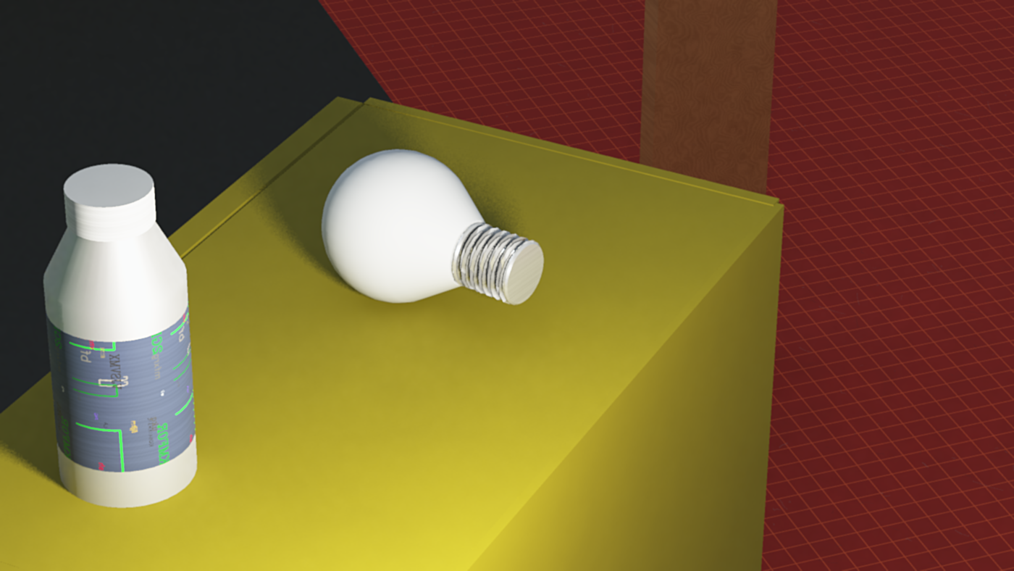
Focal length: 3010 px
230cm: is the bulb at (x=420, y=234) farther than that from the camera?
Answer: nope
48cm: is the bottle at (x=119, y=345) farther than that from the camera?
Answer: yep
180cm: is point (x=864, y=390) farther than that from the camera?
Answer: yep
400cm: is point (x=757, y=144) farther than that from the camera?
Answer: nope
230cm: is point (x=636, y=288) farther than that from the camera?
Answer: nope
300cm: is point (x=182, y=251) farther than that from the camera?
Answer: nope
